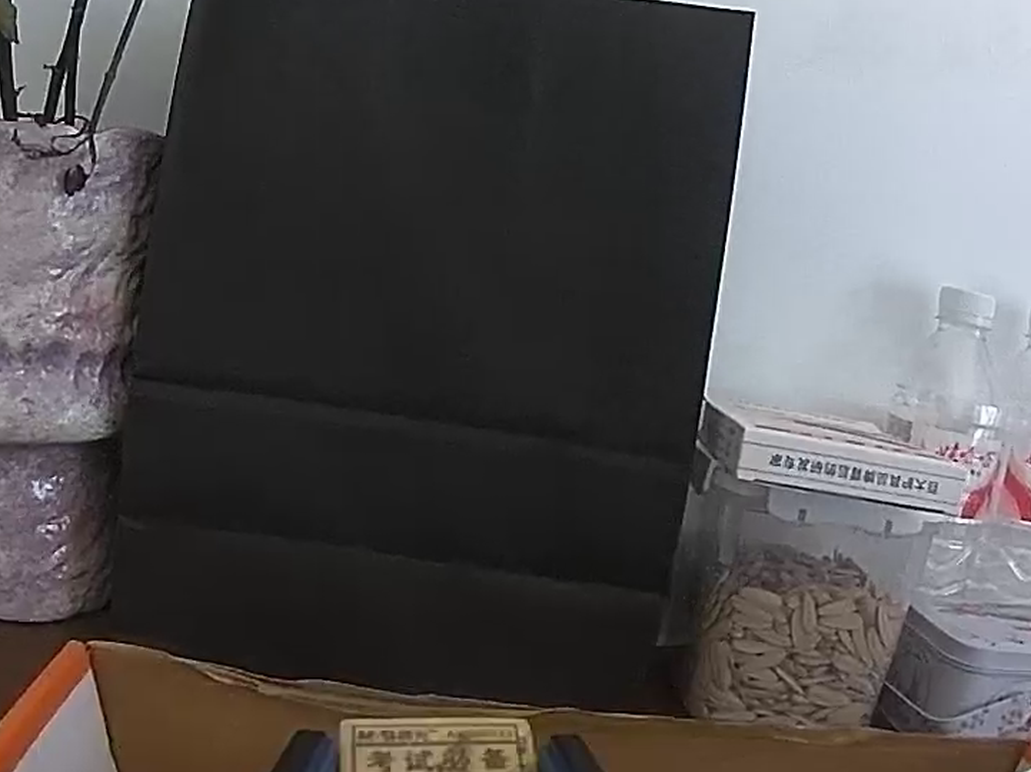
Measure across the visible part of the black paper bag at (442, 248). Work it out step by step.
Actual span ≈ 24.8 cm
Edge pixels: (158, 206), (717, 289)
Span in pixels = √((717 − 158)² + (289 − 206)²) = 565 px
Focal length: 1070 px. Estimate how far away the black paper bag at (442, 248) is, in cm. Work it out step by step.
Distance = focal length × actual span ÷ span in pixels = 1070 × 24.8 ÷ 565 = 47.0 cm
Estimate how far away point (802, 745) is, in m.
0.327
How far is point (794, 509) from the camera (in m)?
0.451
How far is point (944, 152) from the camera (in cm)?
53.6
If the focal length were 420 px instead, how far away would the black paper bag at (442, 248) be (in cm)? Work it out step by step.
Distance = focal length × actual span ÷ span in pixels = 420 × 24.8 ÷ 565 = 18.4 cm
